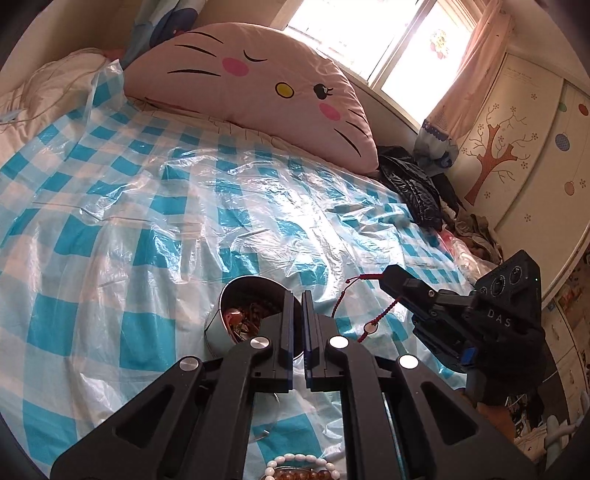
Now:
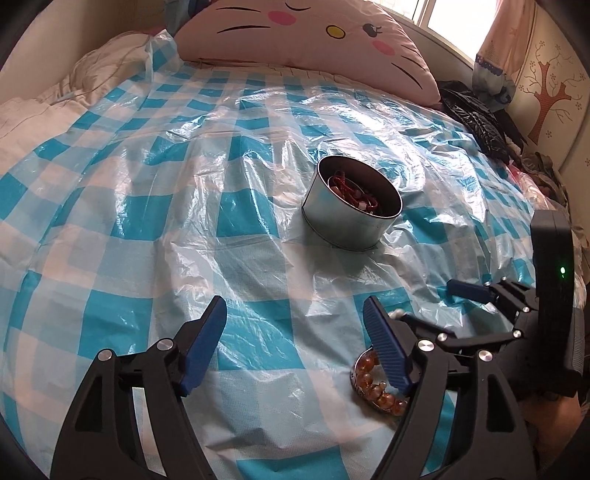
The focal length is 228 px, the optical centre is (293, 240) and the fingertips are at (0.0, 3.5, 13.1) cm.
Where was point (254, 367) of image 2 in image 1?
out of view
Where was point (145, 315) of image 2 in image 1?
[72, 433]
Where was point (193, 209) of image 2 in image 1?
[96, 333]
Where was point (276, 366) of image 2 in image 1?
out of view
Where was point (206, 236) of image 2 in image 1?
[110, 365]
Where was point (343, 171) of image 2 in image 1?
[251, 290]
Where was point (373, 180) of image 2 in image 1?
[282, 300]
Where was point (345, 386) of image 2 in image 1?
out of view
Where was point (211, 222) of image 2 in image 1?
[114, 350]
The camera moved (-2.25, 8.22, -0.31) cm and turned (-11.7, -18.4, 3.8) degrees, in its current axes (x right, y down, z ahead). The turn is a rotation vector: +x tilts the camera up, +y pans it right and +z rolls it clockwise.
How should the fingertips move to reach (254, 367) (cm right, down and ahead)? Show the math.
Match in image 1: out of view, so can't triangulate
Depth by eye ≈ 11.2 cm
Right of the camera ≈ -2.2 cm
Down from the camera ≈ 7.1 cm
From the fingertips = (right, down, depth) - fingertips = (-2.2, 7.1, 11.2) - (0.0, 3.5, 13.1) = (-2.2, 3.6, -1.9) cm
If I closed now, would that point be between the fingertips? no
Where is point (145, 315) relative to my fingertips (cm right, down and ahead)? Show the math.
Match in image 1: (72, 433)
Lens distortion: too large to triangulate
Depth by eye ≈ 13.0 cm
Right of the camera ≈ -10.4 cm
Down from the camera ≈ 5.3 cm
From the fingertips = (right, down, depth) - fingertips = (-10.4, 5.3, 13.0) - (0.0, 3.5, 13.1) = (-10.4, 1.8, -0.1) cm
If I closed now, would that point be between the fingertips? no
